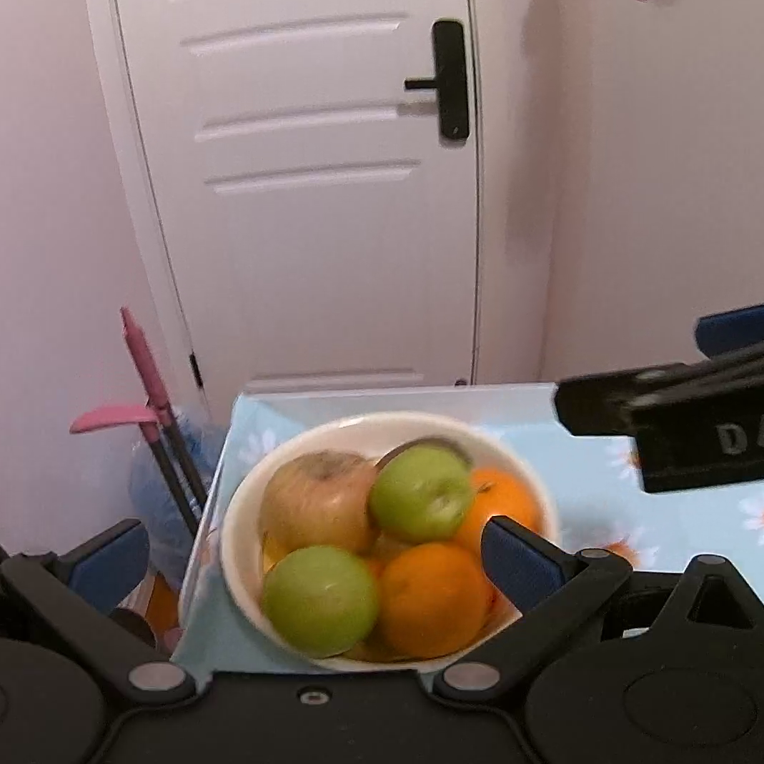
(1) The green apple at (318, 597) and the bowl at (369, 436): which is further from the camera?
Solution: The bowl.
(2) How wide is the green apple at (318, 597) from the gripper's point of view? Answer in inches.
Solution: Around 2.0 inches.
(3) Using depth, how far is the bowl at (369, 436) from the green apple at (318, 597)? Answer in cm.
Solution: Around 17.7 centimeters.
